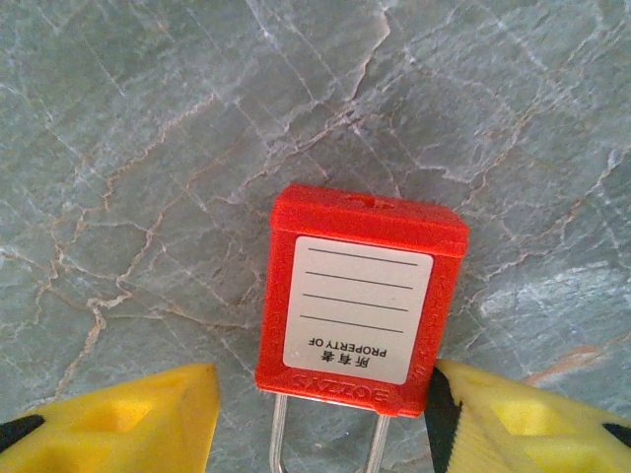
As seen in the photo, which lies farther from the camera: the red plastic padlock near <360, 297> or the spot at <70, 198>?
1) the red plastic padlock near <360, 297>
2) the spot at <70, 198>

2

